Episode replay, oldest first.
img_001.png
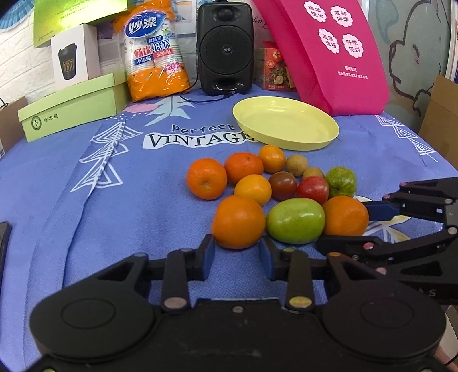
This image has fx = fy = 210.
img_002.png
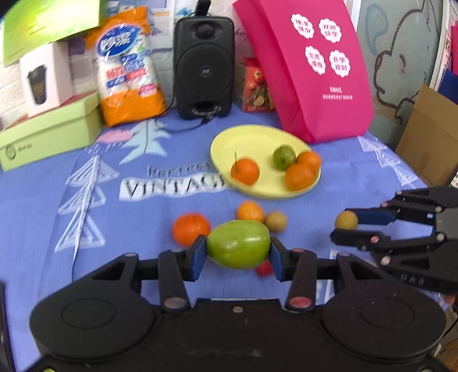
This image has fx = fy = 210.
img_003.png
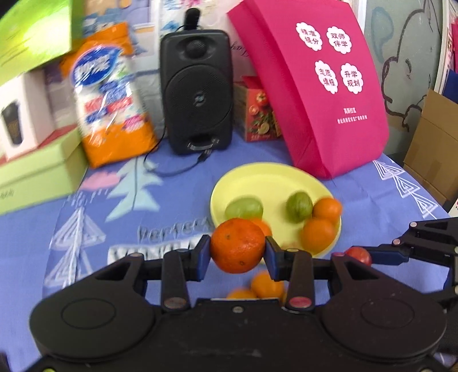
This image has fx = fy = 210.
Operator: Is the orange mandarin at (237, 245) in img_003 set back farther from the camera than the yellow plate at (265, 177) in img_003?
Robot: No
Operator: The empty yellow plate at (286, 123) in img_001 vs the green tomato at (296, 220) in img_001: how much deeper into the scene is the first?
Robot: 20.1 cm
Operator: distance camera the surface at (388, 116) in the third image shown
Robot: 72.1 cm
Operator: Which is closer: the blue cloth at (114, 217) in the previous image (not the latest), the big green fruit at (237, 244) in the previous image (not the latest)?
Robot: The big green fruit
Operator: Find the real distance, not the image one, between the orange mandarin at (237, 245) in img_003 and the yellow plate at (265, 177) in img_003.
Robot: 22.8 cm
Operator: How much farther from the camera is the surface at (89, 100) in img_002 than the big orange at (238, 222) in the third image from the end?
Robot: 16.6 cm
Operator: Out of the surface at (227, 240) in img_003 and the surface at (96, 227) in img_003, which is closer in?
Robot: The surface at (227, 240) in img_003
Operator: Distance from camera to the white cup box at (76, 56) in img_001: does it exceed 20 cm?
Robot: Yes
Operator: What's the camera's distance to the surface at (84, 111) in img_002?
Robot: 30.3 cm
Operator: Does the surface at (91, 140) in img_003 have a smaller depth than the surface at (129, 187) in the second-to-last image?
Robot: No
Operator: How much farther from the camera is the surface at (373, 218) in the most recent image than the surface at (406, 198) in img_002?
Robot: 11.3 cm
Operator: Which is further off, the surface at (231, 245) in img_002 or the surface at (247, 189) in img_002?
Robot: The surface at (247, 189) in img_002
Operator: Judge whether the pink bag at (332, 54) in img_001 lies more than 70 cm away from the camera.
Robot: No
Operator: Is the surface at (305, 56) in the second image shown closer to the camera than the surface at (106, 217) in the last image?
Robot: No
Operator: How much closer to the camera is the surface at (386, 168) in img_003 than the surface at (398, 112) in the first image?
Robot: 37.4 cm
